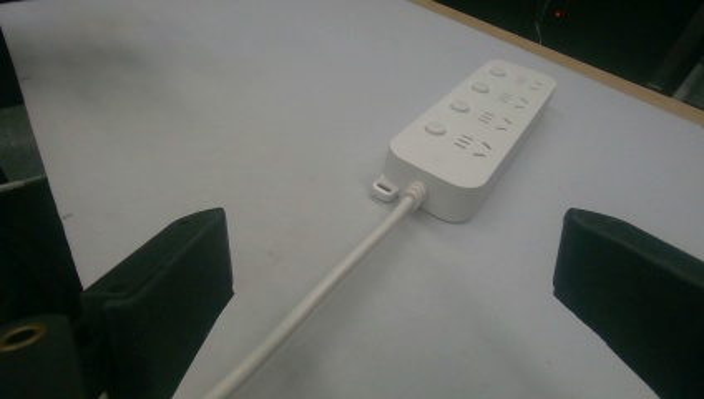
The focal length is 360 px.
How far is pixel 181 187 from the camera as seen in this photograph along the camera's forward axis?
9.26 inches

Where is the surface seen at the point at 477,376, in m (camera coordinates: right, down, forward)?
(0.058, 0.081, 0.165)

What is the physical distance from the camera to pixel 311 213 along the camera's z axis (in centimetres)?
22.8

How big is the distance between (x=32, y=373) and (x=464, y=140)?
239 millimetres

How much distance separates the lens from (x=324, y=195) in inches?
9.48

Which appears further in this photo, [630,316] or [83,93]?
[83,93]

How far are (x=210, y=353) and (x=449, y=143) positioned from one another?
0.184m

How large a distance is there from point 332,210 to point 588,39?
1946 mm

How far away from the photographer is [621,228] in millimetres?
81

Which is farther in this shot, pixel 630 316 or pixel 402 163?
pixel 402 163

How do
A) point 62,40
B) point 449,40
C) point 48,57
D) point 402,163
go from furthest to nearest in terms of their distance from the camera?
point 449,40
point 62,40
point 48,57
point 402,163

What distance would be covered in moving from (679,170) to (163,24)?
543mm

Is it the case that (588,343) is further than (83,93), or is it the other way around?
(83,93)

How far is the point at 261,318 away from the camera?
176 millimetres

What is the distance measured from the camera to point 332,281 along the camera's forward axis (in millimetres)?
168

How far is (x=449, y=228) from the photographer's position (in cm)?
22.8

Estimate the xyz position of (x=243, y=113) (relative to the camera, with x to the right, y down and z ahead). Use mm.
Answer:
(-91, -71, 303)

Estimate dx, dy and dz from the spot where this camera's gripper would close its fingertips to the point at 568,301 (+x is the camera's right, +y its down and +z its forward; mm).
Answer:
(46, 19, -22)

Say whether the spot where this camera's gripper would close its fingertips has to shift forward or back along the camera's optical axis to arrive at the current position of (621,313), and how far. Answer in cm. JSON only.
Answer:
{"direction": "back", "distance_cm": 3.6}

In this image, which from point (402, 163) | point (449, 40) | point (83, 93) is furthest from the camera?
point (449, 40)

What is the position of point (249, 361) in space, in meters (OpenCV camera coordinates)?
(-0.040, 0.064, 0.141)

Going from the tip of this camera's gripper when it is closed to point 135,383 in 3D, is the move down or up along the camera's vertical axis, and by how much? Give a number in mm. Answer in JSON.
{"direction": "down", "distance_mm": 23}

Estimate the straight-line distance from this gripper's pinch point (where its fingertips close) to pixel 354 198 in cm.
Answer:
12.9

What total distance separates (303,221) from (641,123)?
1.138 feet

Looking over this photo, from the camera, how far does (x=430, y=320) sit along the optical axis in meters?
0.183

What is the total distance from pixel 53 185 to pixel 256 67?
8.15 inches

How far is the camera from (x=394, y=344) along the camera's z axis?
0.172 m
